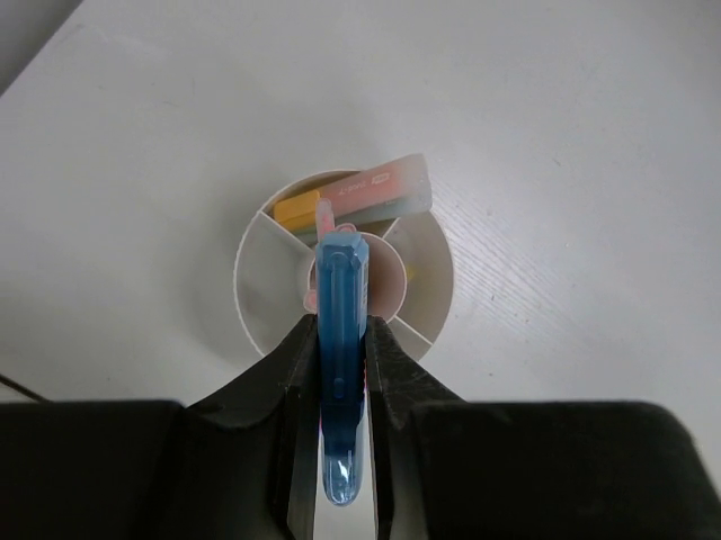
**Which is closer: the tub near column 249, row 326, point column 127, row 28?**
the tub near column 249, row 326

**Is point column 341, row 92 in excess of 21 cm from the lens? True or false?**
true

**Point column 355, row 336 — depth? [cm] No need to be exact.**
about 12 cm

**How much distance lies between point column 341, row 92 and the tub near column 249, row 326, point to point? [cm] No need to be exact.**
about 22 cm

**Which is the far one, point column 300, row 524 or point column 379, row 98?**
point column 379, row 98

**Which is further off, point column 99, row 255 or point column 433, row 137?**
point column 433, row 137

